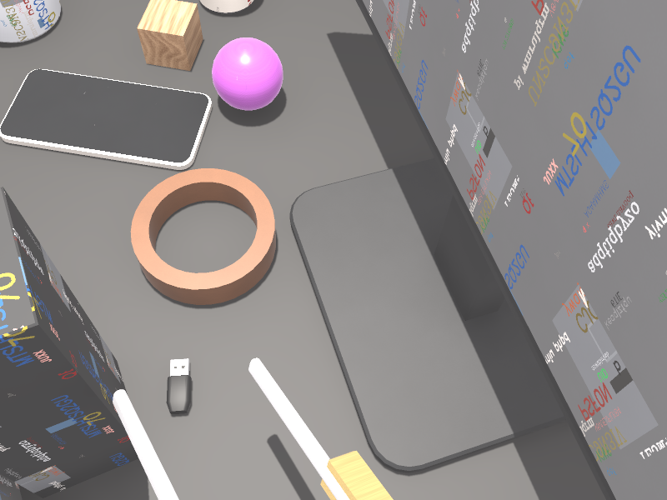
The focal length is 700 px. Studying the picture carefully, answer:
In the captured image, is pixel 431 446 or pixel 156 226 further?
pixel 156 226

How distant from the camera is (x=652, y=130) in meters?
0.23

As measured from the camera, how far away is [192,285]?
46.7cm

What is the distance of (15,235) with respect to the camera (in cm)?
27.8

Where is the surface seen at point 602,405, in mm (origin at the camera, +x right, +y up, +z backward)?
(118, -68, -305)

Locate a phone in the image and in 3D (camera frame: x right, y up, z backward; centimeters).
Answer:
[107,119], at (-18.0, 10.4, -55.6)

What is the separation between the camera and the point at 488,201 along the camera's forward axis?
14.34 inches

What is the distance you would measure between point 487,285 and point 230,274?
17.0cm

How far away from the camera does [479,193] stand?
0.37 m

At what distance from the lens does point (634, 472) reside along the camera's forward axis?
294mm

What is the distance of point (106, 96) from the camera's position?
0.57 metres

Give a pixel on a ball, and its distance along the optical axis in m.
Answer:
(247, 73), 0.531 m

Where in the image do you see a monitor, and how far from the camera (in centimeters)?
[544,220], 31.2 centimeters

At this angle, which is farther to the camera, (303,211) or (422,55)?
(303,211)

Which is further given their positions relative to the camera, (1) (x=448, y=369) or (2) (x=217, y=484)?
(1) (x=448, y=369)

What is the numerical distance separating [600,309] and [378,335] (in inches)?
7.95

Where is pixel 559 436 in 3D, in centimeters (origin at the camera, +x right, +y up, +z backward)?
(14.5, -12.0, -44.9)

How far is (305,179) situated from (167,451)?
226 millimetres

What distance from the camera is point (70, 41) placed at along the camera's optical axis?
60.9 centimetres

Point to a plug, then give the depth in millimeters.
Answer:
(178, 387), 447 millimeters

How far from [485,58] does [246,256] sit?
0.733 feet
